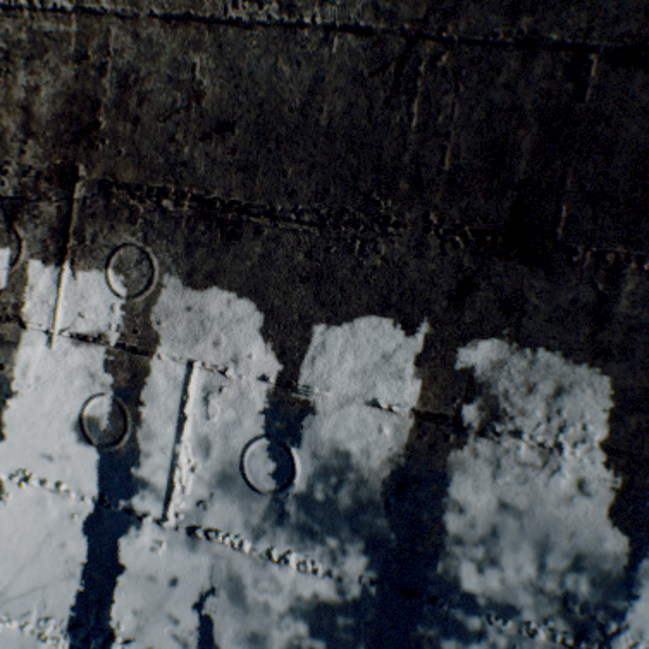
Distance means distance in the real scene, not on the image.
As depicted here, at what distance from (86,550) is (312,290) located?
752 millimetres

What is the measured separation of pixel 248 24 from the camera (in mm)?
1028

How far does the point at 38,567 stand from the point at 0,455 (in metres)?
0.26

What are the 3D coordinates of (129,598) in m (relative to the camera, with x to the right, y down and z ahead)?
(-0.42, 0.58, 1.17)

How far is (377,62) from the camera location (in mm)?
994

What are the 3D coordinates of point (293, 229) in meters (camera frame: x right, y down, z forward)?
(-0.06, -0.18, 1.05)

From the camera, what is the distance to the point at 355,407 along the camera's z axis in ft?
3.46

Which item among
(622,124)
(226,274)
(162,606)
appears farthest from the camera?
(162,606)

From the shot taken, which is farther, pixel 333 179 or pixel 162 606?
pixel 162 606

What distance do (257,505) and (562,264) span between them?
2.37 feet

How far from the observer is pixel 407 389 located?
1.03 metres

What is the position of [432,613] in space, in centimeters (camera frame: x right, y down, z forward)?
(19, 53, 105)

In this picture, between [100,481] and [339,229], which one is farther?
[100,481]

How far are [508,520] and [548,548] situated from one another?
0.08m

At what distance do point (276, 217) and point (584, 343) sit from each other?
592 millimetres

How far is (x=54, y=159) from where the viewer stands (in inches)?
44.9

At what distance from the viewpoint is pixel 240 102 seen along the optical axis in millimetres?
1051

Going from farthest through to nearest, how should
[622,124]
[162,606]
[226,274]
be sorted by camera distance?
[162,606]
[226,274]
[622,124]

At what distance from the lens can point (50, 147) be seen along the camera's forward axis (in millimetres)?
1141

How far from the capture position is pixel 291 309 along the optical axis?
3.49 feet

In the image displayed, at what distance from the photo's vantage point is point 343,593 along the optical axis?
3.54 feet

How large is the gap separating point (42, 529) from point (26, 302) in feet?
1.66
